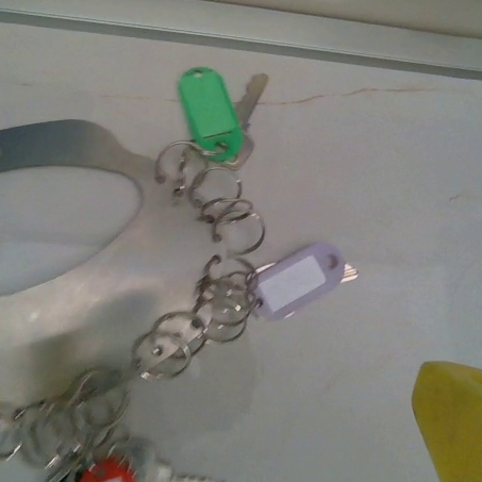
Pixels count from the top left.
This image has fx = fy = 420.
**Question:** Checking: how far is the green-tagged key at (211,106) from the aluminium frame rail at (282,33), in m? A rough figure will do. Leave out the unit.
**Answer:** 0.06

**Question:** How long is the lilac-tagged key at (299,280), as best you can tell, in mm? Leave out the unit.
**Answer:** 43

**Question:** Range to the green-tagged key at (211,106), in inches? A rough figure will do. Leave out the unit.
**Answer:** 8

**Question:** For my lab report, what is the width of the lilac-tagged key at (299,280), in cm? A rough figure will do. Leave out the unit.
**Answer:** 2

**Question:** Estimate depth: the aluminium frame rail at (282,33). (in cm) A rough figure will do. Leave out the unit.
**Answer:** 21

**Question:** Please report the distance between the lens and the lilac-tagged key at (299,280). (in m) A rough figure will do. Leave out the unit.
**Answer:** 0.19

